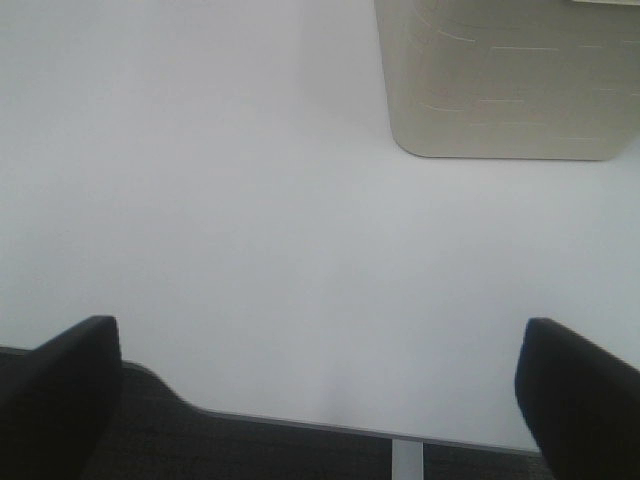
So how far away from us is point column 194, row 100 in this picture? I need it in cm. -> From where the picture was taken, point column 194, row 100 is about 49.1 centimeters away.
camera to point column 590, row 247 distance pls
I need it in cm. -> Along the camera's viewing axis, point column 590, row 247 is 41.1 centimeters out.
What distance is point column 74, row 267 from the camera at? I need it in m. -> Seen from the camera, point column 74, row 267 lies at a depth of 0.392 meters.
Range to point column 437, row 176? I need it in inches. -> Looking through the camera, point column 437, row 176 is about 17.7 inches away.
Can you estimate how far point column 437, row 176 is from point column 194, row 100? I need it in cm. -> The distance of point column 194, row 100 from point column 437, row 176 is about 24.5 centimeters.
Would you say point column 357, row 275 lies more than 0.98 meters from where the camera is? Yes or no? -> No.
